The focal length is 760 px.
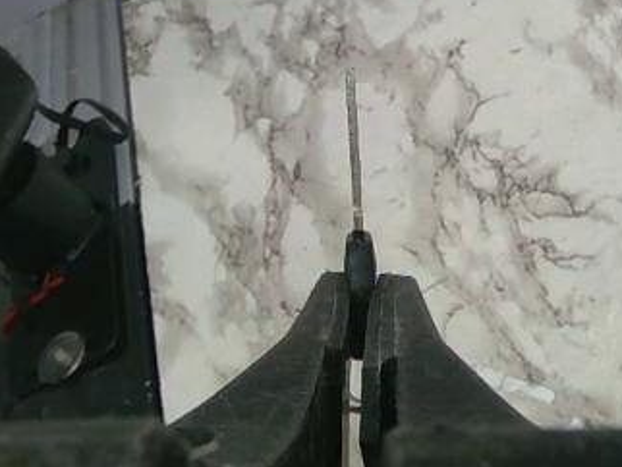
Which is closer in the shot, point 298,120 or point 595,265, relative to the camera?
point 595,265

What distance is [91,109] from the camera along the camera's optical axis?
56.1cm

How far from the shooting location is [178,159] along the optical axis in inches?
19.34

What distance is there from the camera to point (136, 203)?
0.487m

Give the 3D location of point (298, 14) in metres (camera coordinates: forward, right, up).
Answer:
(0.522, -0.008, 0.151)

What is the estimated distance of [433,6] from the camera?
0.463 m

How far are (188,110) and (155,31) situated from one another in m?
0.111

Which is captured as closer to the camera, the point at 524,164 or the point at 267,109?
the point at 524,164

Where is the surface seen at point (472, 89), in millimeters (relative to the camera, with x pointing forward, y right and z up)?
(410, 89, 79)

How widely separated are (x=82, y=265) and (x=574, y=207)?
0.283 metres

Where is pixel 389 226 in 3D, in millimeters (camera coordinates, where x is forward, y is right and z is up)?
(384, 40, 4)

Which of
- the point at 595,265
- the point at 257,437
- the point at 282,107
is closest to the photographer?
the point at 257,437

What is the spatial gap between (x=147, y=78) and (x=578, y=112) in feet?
1.053

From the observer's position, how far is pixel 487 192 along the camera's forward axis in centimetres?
36.8

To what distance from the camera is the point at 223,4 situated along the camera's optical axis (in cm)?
57.1

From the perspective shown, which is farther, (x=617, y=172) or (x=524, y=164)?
(x=524, y=164)

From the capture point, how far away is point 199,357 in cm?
39.4

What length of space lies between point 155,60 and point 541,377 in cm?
38.3

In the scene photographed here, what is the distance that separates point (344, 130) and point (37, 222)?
0.178m

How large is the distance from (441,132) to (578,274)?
0.119 m

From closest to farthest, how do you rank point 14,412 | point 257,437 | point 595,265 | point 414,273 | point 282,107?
point 257,437
point 595,265
point 414,273
point 14,412
point 282,107

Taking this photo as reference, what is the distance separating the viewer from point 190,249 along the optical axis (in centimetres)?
44.0

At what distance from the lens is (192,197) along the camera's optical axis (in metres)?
0.465
